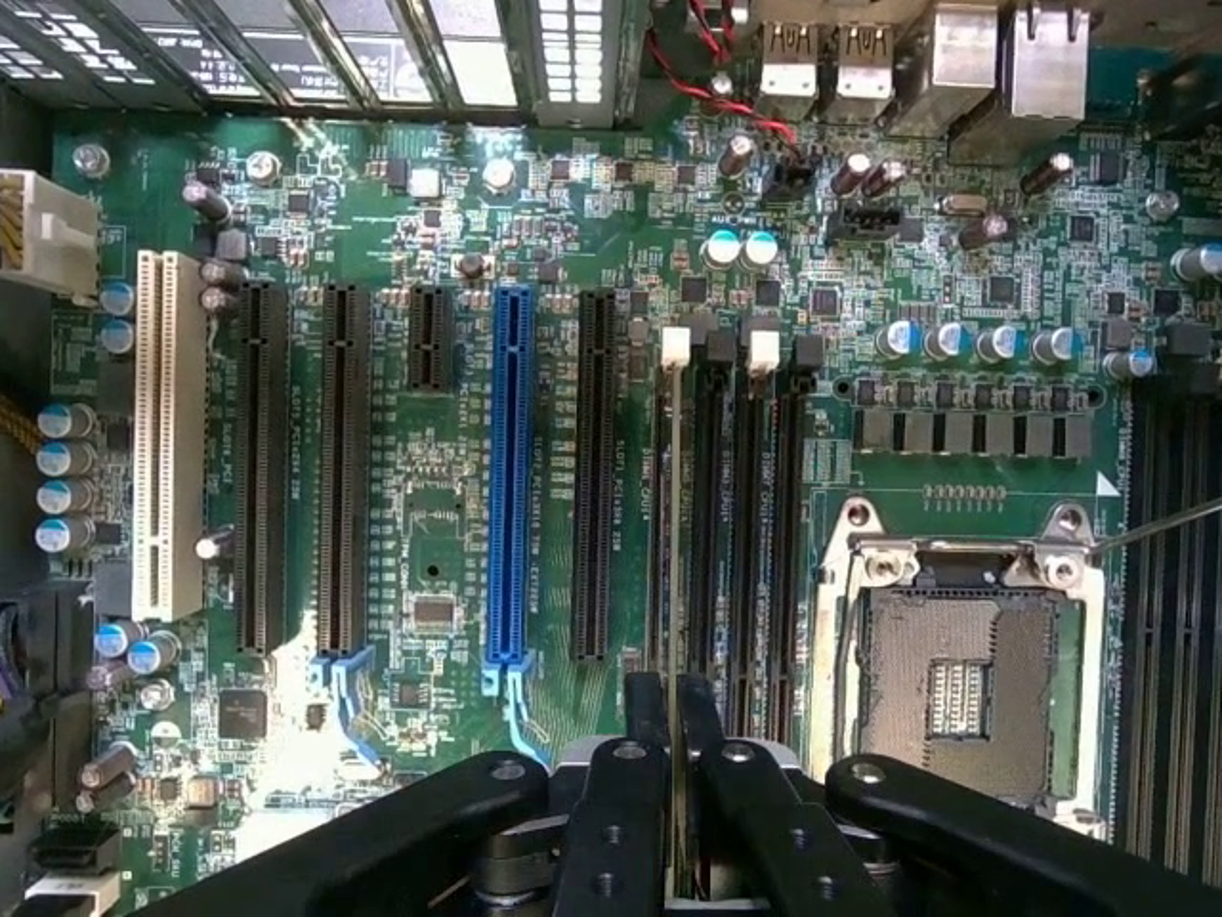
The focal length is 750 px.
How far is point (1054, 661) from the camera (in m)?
0.193
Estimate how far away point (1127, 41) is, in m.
0.175
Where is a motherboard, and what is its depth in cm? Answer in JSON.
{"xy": [440, 554], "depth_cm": 18.9}
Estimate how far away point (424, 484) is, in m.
0.189
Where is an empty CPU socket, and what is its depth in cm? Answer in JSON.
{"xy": [955, 681], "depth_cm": 19.2}
